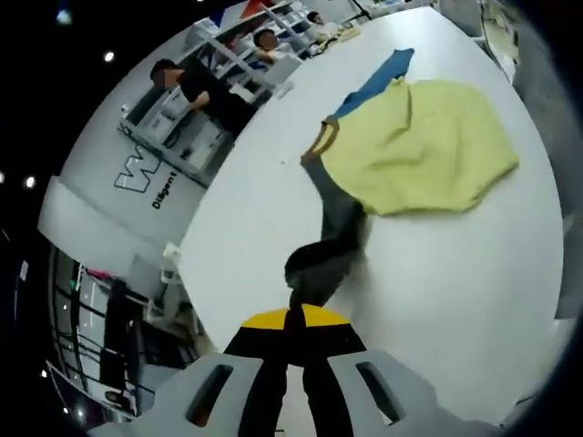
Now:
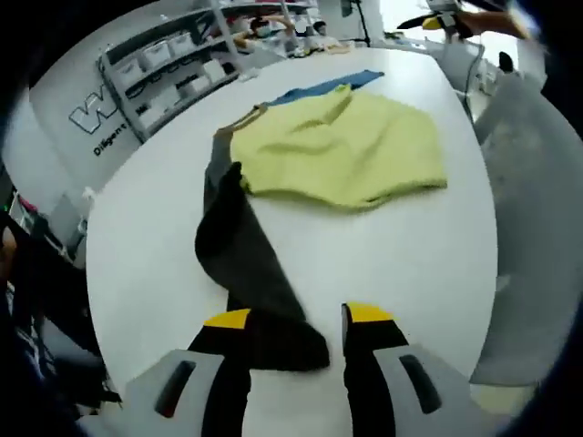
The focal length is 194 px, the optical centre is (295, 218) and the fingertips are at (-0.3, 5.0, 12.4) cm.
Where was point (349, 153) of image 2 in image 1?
[442, 155]
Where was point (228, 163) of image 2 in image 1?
[339, 190]
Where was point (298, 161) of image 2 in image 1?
[404, 175]
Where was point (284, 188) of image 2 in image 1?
[407, 206]
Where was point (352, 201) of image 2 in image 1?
[462, 204]
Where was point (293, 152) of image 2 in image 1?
[395, 166]
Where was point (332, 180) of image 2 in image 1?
[439, 187]
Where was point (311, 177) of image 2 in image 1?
[423, 189]
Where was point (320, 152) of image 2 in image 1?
[419, 161]
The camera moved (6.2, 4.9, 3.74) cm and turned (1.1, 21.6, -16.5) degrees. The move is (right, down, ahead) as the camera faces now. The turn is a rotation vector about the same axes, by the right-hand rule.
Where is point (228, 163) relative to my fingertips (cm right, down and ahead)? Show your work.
Same point in image 1: (339, 190)
Lens distortion: too large to triangulate
Depth by eye ≈ 27.2 cm
Right of the camera ≈ -10.1 cm
Down from the camera ≈ -8.2 cm
Offset = (right, down, depth) - fingertips = (-10.1, -8.2, 27.2) - (-0.3, 5.0, 12.4) = (-9.8, -13.2, 14.8) cm
If I closed now, would that point be between the fingertips? no
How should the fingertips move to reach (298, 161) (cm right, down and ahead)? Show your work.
Same point in image 1: (404, 175)
Lens distortion: large, but it mostly cancels out here
Corrected for the turn = (404, 175) rotated by (-1.1, -21.6, 16.5) degrees = (328, 203)
Shift in y = 203 - 161 = 42 px
Pixels from centre = 203 - 218 = -15 px
Depth = (focal length · move down - pixels from centre · move ahead) / shift = (194 · 4.9 - (-15) · 3.74) / 42 = (950.6 - (-56.1)) / 42 = 1006.7 / 42 = 24.0 cm
Right of the camera ≈ 0.4 cm
Down from the camera ≈ -7.2 cm
Offset = (right, down, depth) - fingertips = (0.4, -7.2, 24.0) - (-0.3, 5.0, 12.4) = (0.7, -12.2, 11.6) cm
If I closed now, would that point be between the fingertips? no
